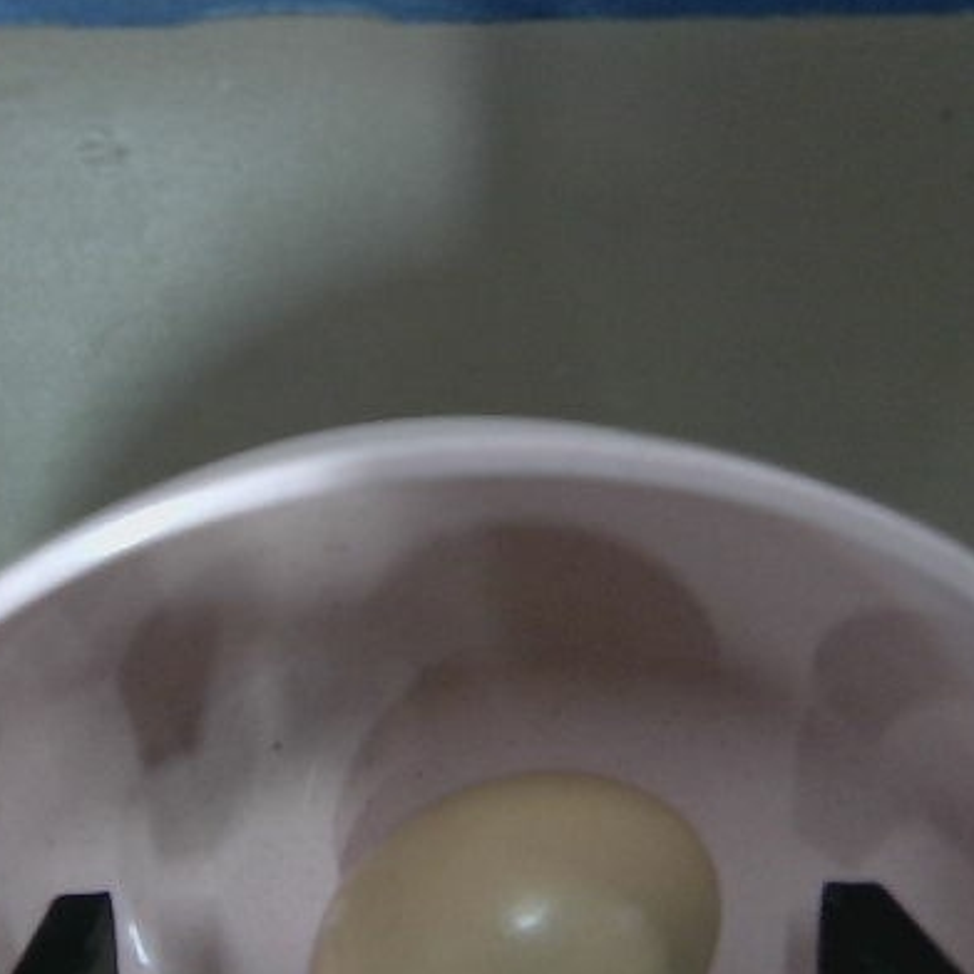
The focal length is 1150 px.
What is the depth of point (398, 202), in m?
0.153
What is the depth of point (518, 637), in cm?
16.7
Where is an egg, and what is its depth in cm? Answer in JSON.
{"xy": [515, 940], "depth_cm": 14.6}
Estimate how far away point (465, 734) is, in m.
0.172
